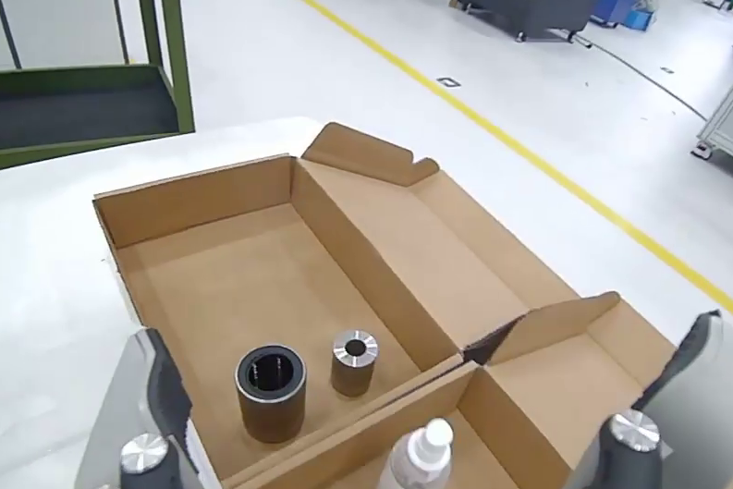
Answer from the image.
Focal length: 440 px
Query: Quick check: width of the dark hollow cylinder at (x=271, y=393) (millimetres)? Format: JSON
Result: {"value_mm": 48}
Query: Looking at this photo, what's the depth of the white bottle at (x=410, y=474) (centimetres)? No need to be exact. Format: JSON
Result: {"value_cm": 27}
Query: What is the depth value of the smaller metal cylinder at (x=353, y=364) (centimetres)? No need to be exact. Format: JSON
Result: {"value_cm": 37}
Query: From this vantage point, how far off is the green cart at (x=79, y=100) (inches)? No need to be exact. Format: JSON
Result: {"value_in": 37}
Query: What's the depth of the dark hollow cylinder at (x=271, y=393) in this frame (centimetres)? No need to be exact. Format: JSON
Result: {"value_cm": 32}
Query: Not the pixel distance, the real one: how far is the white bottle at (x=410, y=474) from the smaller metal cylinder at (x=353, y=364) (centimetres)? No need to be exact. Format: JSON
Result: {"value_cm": 12}
